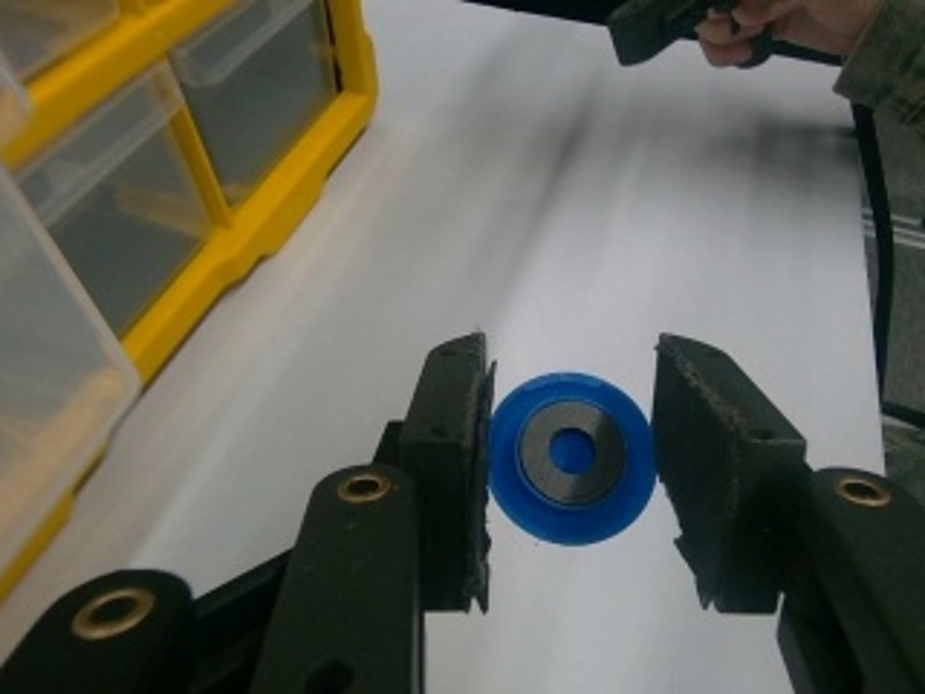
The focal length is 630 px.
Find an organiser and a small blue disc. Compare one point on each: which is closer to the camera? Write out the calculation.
Organiser: pixel (255, 65), depth ≈ 28.0 cm
Small blue disc: pixel (570, 449), depth ≈ 8.8 cm
Comparison: 8.8 < 28.0
Closer: small blue disc
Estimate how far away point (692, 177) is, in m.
0.36
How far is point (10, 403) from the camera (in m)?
0.20
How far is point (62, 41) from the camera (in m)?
0.19
